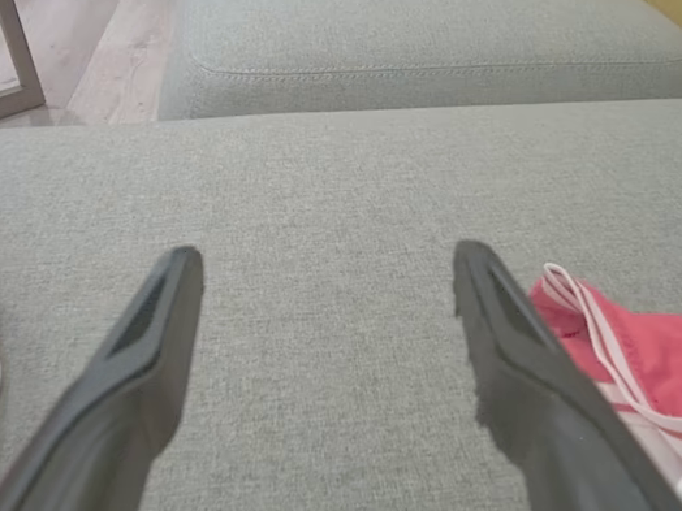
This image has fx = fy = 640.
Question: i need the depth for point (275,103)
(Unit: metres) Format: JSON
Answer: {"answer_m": 0.567}

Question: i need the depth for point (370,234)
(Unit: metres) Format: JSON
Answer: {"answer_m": 0.300}

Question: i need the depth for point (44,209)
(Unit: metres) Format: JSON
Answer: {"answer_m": 0.320}

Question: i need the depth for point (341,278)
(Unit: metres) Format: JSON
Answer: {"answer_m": 0.274}

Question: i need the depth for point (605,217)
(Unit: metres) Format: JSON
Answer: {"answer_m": 0.311}

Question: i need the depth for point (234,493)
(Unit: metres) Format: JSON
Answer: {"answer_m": 0.202}

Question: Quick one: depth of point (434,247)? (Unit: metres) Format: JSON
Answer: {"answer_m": 0.291}

